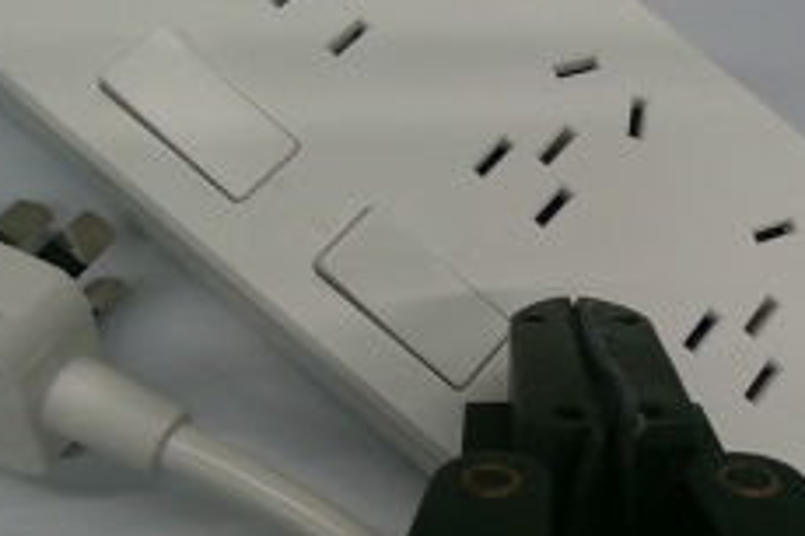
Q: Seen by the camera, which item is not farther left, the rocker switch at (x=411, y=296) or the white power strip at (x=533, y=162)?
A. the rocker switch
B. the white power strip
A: B
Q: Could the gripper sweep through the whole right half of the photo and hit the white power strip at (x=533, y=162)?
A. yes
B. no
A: A
